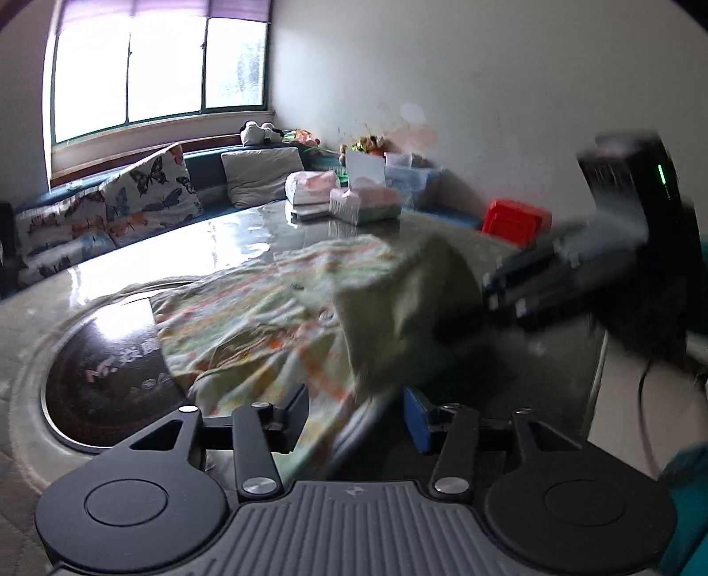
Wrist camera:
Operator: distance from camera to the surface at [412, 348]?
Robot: Estimated at 20.7 cm.
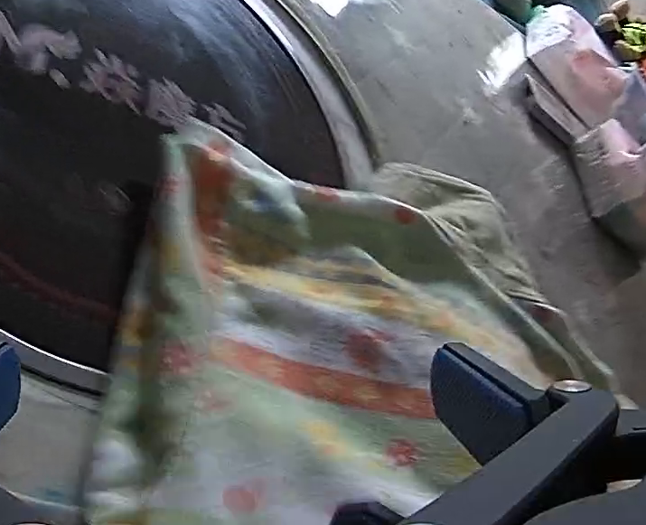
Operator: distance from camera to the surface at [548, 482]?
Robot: Estimated at 7.7 cm.
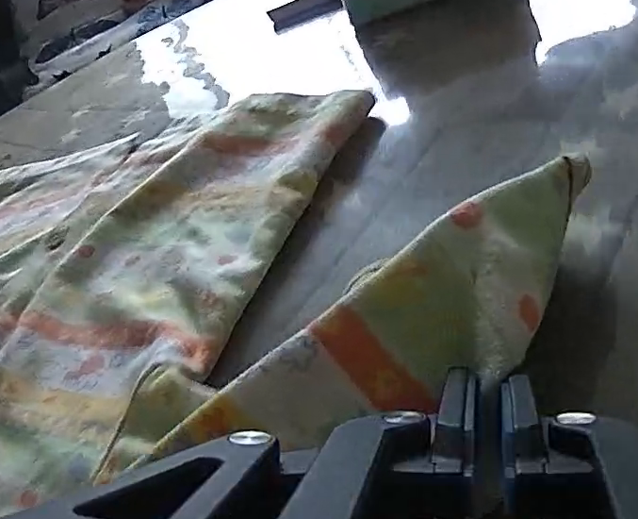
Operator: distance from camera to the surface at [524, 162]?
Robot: Estimated at 26.5 cm.
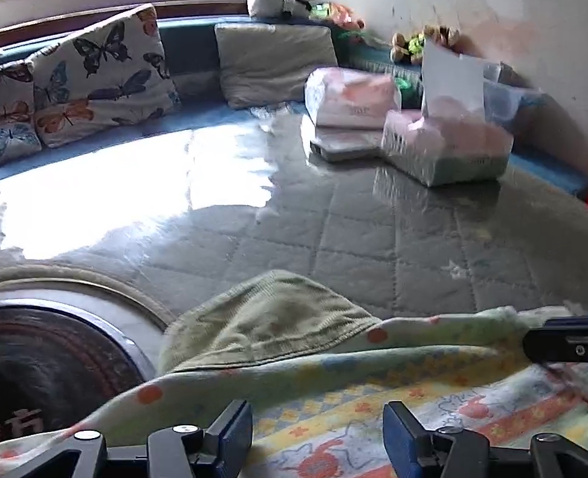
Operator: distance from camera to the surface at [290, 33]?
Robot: Estimated at 196.9 cm.
